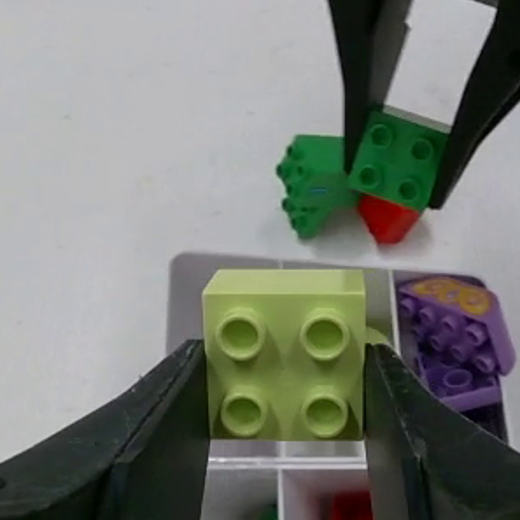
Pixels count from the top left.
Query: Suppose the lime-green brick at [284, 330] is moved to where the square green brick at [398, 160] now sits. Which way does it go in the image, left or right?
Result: right
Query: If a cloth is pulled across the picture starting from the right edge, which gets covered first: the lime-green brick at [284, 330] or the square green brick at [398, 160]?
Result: the square green brick
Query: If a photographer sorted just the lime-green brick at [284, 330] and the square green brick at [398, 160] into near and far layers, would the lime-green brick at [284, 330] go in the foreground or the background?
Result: the foreground
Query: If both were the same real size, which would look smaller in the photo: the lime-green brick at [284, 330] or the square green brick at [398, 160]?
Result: the square green brick
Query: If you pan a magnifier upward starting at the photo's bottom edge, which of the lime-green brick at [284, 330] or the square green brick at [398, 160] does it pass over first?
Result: the lime-green brick
